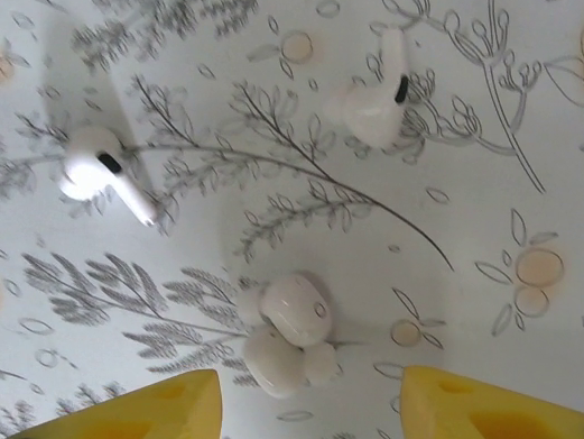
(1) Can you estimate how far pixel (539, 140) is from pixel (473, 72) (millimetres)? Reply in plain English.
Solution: The vector from pixel (473, 72) to pixel (539, 140) has a length of 27 millimetres.
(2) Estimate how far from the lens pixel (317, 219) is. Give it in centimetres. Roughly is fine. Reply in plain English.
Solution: Pixel (317, 219) lies at roughly 13 centimetres from the camera.
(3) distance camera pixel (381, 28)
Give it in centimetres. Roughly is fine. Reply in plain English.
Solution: The camera is separated from pixel (381, 28) by 12 centimetres.
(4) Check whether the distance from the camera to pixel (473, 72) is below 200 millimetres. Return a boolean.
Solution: true
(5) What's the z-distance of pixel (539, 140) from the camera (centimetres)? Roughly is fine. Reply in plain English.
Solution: The camera sees pixel (539, 140) at a depth of 12 centimetres.
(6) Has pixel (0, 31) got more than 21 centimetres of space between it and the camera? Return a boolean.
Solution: false
